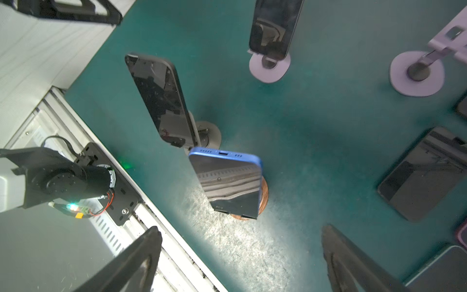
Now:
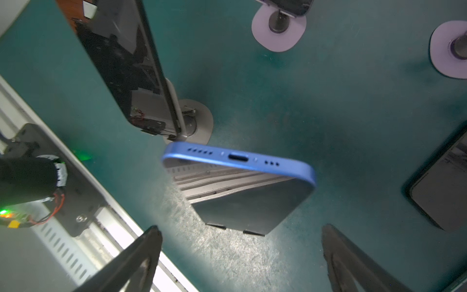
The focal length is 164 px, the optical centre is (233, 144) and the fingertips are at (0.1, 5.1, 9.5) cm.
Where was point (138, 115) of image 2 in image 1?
[164, 134]
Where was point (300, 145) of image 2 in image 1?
[289, 153]
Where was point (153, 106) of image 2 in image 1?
[176, 125]
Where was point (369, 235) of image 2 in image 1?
[347, 226]
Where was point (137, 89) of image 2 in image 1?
[165, 113]
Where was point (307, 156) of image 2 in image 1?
[294, 162]
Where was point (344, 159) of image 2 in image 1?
[324, 164]
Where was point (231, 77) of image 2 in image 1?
[234, 103]
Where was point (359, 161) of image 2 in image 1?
[336, 165]
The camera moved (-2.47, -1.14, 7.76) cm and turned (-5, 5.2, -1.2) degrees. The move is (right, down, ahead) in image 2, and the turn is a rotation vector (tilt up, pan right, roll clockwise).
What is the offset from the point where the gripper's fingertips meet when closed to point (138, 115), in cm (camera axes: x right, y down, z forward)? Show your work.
Match in image 1: (164, 134)
Lens distortion: small
With the camera's turn undone = (164, 134) rotated by (5, -5.2, 1.2) degrees = (145, 117)
Parallax in x = 145 - 138 = 7 px, too small to triangulate
Estimated depth: about 17.7 cm
Right of the camera = (x - centre x) * depth / focal length = (138 - 233) * 17.7 / 164 = -10.3 cm
Down from the camera = (y - centre y) * depth / focal length = (115 - 144) * 17.7 / 164 = -3.1 cm
Offset = (right, down, depth) - fingertips = (-10.3, -3.1, 17.7) - (0.1, 5.1, 9.5) = (-10.4, -8.2, 8.2) cm
Would closing now pinch that exact spot? no
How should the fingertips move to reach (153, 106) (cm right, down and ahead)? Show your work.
Match in image 1: (176, 125)
Lens distortion: small
With the camera's turn undone = (176, 125) rotated by (5, -5.2, 1.2) degrees = (158, 108)
Parallax in x = 158 - 153 = 5 px, too small to triangulate
Estimated depth: about 16.3 cm
Right of the camera: about -8.1 cm
Down from the camera: about -3.6 cm
Offset = (right, down, depth) - fingertips = (-8.1, -3.6, 16.3) - (0.1, 5.1, 9.5) = (-8.2, -8.7, 6.8) cm
Would closing now pinch that exact spot? no
